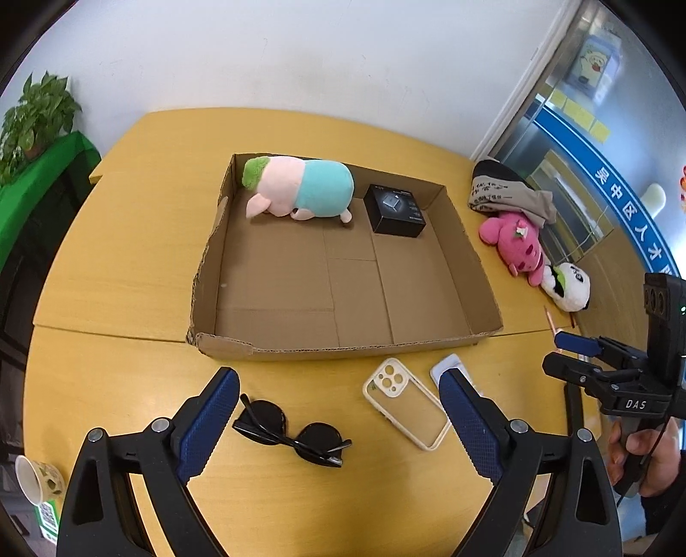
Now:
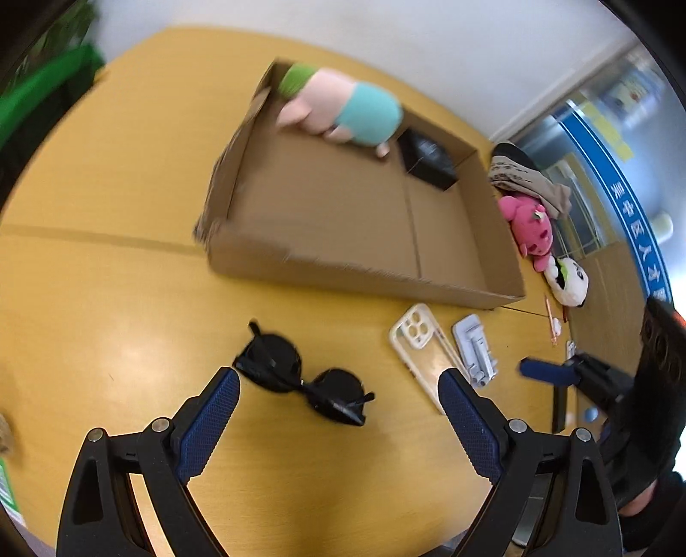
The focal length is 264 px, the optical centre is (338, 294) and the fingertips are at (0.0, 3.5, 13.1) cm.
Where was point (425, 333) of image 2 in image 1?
[401, 382]
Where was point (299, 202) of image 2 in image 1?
[273, 288]
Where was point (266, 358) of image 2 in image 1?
[256, 420]
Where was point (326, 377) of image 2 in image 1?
[307, 431]
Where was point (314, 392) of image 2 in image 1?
[298, 443]
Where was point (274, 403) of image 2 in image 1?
[266, 453]
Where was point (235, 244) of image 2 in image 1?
[218, 345]
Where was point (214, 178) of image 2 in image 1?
[194, 292]
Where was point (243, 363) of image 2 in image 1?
[239, 425]
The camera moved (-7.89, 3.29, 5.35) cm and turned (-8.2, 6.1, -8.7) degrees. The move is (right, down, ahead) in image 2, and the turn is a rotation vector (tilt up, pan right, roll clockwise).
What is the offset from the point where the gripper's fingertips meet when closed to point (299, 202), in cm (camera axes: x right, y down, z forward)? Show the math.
In image 1: (273, 288)
Lens distortion: small
With the camera's turn undone = (273, 288) rotated by (8.2, -6.1, 8.7) degrees = (246, 237)
Parallax in x = 246 - 299 = -53 px
Pixels from centre = 246 - 338 = -92 px
Depth = (focal length * move right - pixels from centre * move ahead) / parallax = (264 * (-7.89) - (-92) * 5.35) / (-53) = (-2082.96 - (-492.2)) / (-53) = -1590.76 / (-53) = 30.0 cm
Right of the camera ≈ -4.7 cm
Down from the camera ≈ -11.0 cm
Offset = (right, down, depth) - fingertips = (-4.7, -11.0, 30.0) - (0.0, 3.5, 13.1) = (-4.7, -14.5, 16.9) cm
Would the fingertips close on that exact spot? no
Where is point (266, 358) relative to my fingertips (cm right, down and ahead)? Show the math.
In image 1: (256, 420)
Lens distortion: too large to triangulate
Estimated depth ≈ 22.2 cm
Right of the camera ≈ -6.4 cm
Down from the camera ≈ 5.6 cm
Offset = (right, down, depth) - fingertips = (-6.4, 5.6, 22.2) - (0.0, 3.5, 13.1) = (-6.4, 2.1, 9.1) cm
Would the fingertips close on that exact spot? no
